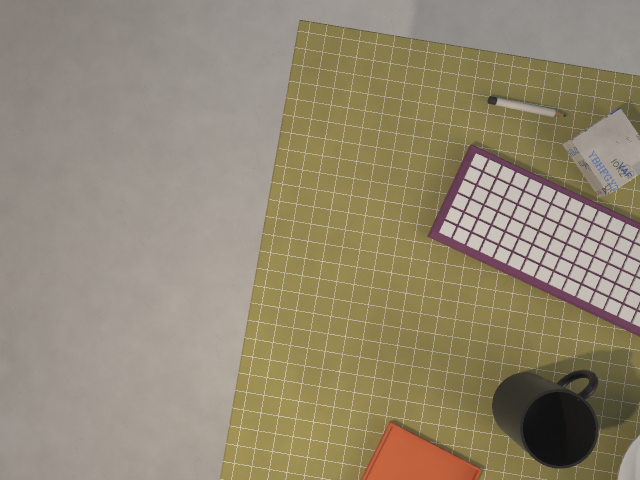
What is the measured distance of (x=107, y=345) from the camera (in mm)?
1380

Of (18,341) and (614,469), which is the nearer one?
(614,469)

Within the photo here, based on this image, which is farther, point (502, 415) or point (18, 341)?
point (18, 341)

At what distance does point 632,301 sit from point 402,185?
321mm

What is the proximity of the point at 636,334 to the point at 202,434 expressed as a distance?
98.6 centimetres

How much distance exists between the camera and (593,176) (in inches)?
28.84

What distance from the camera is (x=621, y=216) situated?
0.738 meters

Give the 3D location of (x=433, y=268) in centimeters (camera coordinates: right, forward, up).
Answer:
(14.6, 74.8, -3.7)

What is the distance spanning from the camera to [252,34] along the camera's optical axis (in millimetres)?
1417

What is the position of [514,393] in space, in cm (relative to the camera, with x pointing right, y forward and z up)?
(22.9, 68.6, -18.1)

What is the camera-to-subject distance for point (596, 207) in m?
0.738

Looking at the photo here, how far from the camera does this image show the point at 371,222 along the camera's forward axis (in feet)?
2.464

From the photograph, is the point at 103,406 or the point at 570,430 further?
the point at 103,406

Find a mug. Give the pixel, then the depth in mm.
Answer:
(549, 418), 735 mm

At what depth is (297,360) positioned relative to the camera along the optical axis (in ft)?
2.435

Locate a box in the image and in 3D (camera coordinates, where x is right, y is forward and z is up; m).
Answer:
(607, 152), at (0.359, 0.727, 0.109)

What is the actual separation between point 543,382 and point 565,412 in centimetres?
7.3

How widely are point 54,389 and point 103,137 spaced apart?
0.609 meters

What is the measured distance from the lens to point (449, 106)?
29.87 inches
